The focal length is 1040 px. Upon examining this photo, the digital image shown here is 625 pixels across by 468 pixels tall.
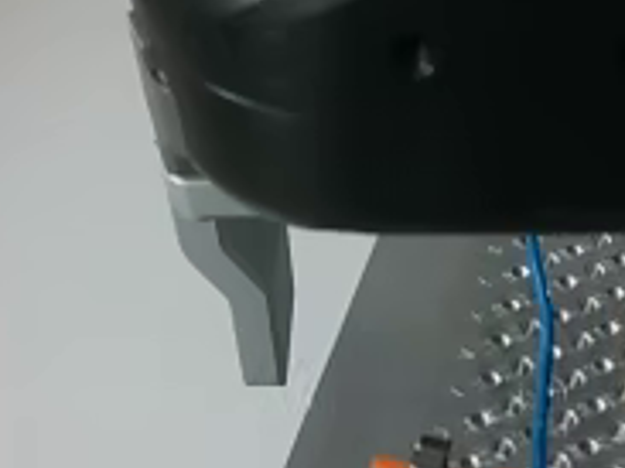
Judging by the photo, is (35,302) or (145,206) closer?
(35,302)

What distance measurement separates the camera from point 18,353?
0.41 meters

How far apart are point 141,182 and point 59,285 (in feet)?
0.24

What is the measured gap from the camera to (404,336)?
0.40 m

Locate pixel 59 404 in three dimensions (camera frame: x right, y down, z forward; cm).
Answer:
(-9.4, 6.4, 39.5)

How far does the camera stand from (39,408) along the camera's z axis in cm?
39.4

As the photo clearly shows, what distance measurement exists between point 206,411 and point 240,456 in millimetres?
25

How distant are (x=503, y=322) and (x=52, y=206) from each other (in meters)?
0.21

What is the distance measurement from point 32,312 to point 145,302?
0.04 m

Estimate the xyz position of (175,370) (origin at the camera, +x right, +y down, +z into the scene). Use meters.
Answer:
(-0.053, 0.053, 0.407)

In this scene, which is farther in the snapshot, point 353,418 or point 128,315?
point 128,315

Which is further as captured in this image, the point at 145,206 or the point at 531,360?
the point at 145,206

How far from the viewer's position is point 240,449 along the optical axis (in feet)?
1.24

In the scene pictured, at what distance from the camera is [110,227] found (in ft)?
1.54

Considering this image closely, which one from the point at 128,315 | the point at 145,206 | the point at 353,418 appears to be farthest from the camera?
the point at 145,206

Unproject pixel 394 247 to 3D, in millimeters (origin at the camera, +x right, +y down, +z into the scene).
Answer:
(34, 6, 436)

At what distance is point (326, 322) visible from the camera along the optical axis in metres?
0.42

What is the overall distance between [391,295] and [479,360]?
0.05 m

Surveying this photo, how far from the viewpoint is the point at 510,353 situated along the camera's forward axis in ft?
1.30

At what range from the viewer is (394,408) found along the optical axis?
1.240 ft

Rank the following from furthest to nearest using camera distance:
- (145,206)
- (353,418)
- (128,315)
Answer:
1. (145,206)
2. (128,315)
3. (353,418)

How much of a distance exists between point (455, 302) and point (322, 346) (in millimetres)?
57

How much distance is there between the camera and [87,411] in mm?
392
